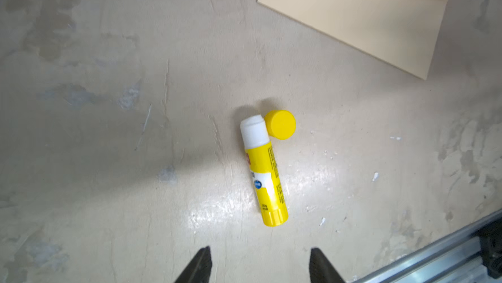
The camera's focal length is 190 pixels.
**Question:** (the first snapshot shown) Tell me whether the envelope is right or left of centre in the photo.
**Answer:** right

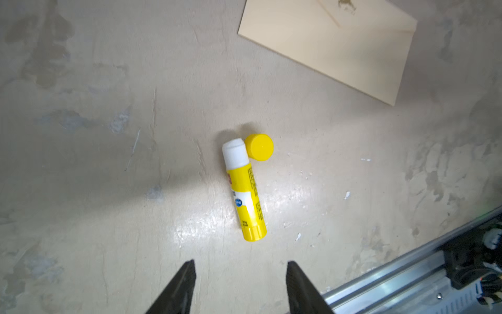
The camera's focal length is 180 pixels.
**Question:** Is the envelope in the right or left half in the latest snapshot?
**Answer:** right

